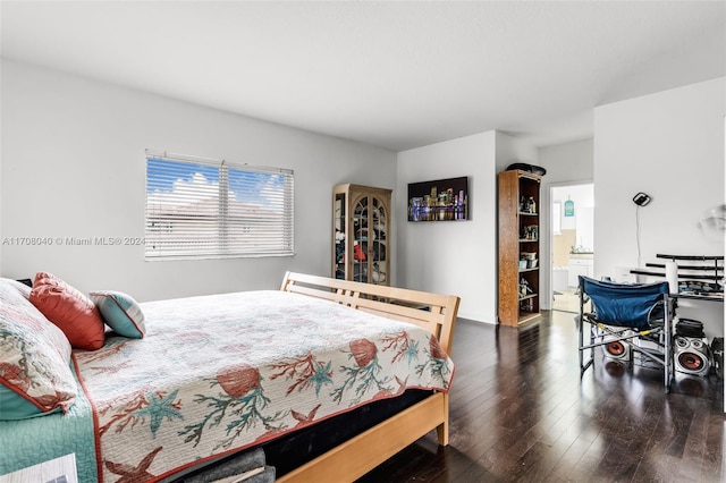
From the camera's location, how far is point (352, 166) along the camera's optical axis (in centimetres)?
513

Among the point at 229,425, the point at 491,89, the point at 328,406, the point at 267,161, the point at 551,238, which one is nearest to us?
the point at 229,425

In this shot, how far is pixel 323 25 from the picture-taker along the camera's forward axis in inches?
91.7

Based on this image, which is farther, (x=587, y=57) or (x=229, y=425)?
(x=587, y=57)

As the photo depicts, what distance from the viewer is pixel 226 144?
12.8 ft

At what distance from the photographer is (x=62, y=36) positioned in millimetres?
2447

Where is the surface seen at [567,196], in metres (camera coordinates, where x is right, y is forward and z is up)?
(4.44, 7.98, 0.97)

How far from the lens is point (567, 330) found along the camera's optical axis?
437cm

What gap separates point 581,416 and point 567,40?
2470 millimetres

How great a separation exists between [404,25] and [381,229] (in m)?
3.05

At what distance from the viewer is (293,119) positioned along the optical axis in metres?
4.15

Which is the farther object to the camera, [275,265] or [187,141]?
[275,265]

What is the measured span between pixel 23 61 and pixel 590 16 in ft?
13.1

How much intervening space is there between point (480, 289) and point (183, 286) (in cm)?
354

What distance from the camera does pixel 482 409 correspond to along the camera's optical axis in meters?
2.40

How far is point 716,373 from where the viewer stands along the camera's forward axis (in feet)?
9.61

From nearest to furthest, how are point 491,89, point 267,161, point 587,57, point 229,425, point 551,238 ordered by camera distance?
point 229,425, point 587,57, point 491,89, point 267,161, point 551,238

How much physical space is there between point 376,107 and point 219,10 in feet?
6.24

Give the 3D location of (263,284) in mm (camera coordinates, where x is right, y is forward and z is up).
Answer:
(-1143, 4242, -490)

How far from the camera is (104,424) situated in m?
1.00

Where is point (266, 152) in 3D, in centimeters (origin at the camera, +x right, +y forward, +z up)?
(-112, 424, 102)

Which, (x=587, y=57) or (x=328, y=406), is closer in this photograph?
(x=328, y=406)

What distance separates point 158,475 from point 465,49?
2.88m
